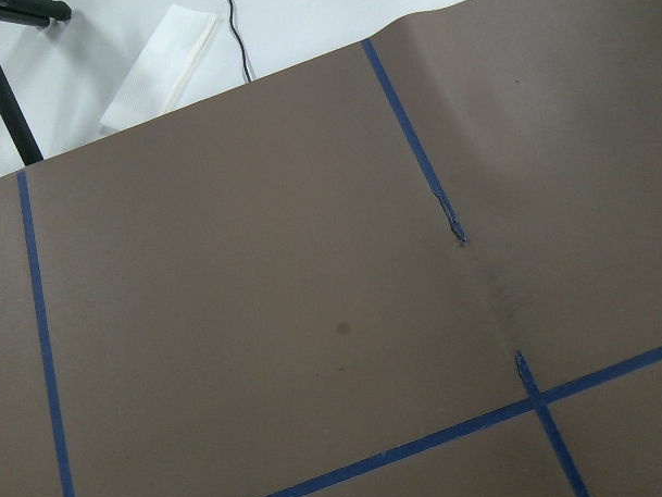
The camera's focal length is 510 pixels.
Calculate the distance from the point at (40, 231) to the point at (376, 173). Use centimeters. roughly 35.2 centimeters
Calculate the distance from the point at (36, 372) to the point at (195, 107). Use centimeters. roughly 31.0 centimeters
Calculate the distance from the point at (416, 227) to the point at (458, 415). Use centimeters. roughly 17.0 centimeters
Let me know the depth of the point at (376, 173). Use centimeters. The depth is 49.8 centimeters.
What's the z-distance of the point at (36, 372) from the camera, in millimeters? I'd estimate 476 millimeters.
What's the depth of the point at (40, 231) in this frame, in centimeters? I'd say 52.4 centimeters.
